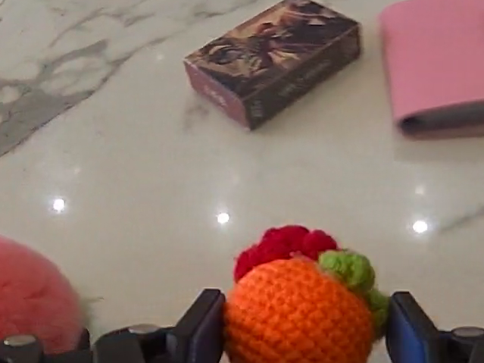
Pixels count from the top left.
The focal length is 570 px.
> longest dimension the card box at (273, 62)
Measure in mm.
roughly 91 mm
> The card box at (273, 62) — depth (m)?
roughly 0.300 m
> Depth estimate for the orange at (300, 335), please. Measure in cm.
roughly 11.6 cm
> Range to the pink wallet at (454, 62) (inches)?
roughly 11.4 in
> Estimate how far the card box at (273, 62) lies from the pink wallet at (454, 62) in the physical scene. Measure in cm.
roughly 9.6 cm
